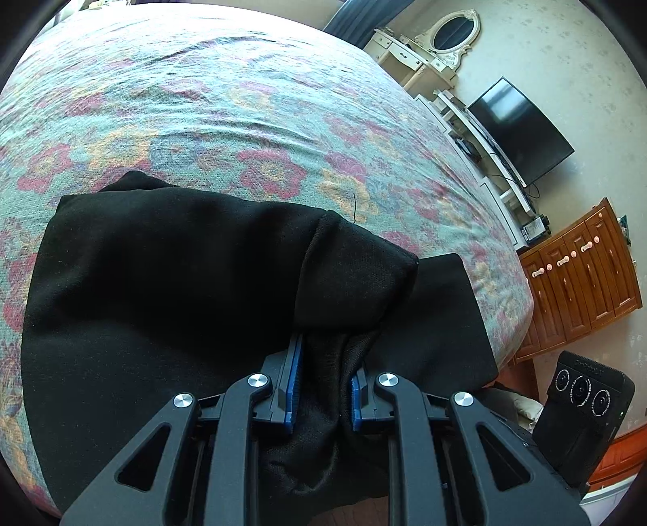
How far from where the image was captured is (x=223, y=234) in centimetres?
11.4

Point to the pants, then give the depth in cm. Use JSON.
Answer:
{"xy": [170, 291], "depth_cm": 10.9}

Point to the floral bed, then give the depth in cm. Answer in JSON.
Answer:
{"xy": [210, 109], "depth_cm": 23.4}

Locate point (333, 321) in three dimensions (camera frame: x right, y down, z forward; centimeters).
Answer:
(0.4, 2.2, 10.7)

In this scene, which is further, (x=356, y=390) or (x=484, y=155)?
(x=484, y=155)

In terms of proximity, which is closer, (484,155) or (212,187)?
(212,187)

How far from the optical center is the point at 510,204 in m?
1.325

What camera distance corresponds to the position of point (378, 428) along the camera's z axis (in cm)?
6.5

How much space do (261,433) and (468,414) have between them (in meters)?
0.062

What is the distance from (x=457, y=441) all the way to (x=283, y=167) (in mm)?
268

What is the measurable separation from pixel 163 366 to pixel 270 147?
0.242 metres

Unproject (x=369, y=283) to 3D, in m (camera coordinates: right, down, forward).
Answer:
(0.020, 0.005, 0.109)

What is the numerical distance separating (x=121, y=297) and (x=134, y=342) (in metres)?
0.026

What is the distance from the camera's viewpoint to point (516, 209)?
133.7 cm

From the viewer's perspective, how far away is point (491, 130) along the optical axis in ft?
4.362

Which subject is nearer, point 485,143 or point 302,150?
point 302,150

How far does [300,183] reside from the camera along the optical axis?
250 mm

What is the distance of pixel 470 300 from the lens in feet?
0.695

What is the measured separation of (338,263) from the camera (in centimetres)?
11.1
